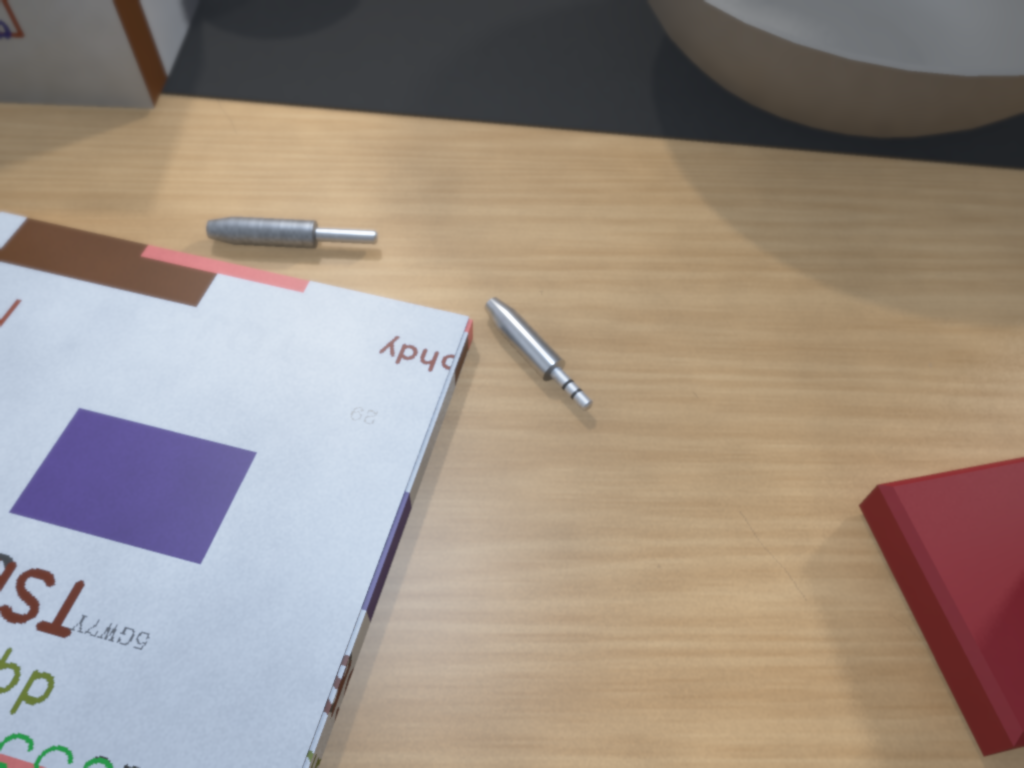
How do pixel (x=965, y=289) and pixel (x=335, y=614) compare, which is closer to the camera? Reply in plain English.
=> It's pixel (x=335, y=614).
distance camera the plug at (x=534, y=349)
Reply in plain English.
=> The depth is 20.9 centimeters.
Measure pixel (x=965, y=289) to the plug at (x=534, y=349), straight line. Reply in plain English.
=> Approximately 13.2 centimeters.
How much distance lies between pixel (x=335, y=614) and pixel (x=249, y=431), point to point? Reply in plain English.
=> About 5.0 centimeters.
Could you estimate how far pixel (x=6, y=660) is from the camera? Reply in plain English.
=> I'd say 15.8 centimeters.
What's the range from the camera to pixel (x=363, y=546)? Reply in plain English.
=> Around 17.4 centimeters.
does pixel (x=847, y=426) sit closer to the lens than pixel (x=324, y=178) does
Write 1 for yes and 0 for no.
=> 1
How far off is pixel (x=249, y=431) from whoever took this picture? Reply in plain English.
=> Approximately 18.9 centimeters.
